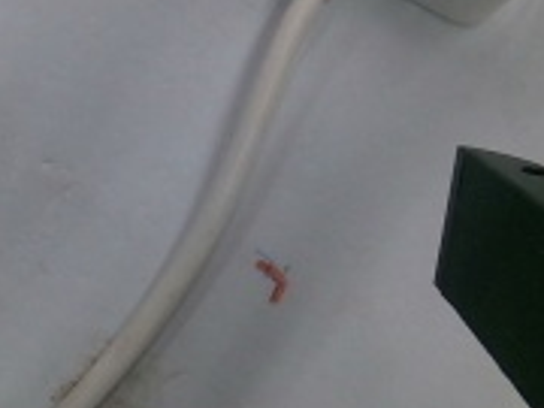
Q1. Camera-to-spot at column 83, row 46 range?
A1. About 17cm

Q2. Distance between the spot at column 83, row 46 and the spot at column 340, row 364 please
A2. About 11cm

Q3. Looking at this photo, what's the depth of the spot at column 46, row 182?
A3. About 16cm

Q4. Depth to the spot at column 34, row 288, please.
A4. About 16cm

